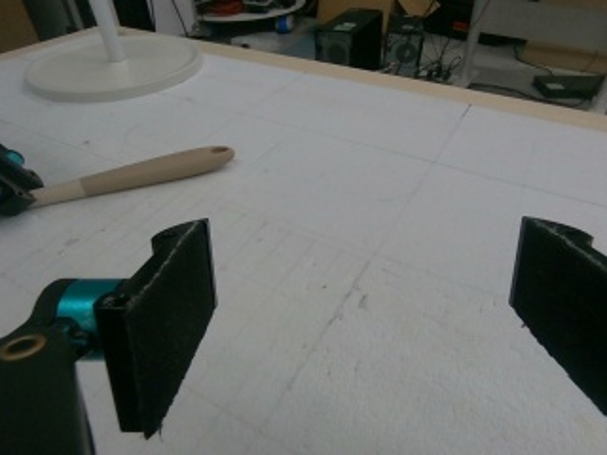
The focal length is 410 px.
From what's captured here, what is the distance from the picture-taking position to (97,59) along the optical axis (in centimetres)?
53.8

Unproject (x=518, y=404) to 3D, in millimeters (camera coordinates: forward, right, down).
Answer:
(186, 100, 82)

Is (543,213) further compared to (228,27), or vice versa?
(228,27)

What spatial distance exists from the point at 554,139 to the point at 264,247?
29.0cm

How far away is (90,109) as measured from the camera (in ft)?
1.478

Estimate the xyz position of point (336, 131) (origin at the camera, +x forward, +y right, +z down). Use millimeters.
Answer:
(391, 32, -91)

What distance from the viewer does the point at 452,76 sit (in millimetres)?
2108

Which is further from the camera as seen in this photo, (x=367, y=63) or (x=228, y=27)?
(x=228, y=27)

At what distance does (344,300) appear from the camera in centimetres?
23.7

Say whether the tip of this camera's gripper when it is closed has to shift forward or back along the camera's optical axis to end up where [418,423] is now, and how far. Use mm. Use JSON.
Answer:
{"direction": "forward", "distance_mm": 70}

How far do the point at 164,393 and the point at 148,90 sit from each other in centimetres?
46.3

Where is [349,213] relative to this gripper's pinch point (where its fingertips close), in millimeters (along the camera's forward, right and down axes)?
(186, 20, -17)

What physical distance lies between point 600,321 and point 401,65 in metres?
1.859

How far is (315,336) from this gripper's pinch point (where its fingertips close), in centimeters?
11.9

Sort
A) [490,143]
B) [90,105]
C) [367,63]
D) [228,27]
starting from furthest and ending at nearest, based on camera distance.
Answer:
[228,27] > [367,63] > [90,105] > [490,143]

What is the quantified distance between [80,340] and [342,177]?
278 millimetres

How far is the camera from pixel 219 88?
482 mm

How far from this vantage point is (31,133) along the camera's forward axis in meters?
0.411

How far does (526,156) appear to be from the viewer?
1.146 feet

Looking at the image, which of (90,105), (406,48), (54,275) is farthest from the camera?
(406,48)

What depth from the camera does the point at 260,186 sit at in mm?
326

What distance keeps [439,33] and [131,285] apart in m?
3.011

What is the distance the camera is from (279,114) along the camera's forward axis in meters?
0.423

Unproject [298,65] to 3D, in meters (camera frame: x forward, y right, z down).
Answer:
(0.532, -0.006, -0.210)

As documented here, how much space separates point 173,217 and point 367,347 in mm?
169

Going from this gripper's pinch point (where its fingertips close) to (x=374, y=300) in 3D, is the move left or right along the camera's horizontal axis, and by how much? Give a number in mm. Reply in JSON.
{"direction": "right", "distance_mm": 28}

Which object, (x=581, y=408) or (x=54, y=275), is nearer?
(x=581, y=408)
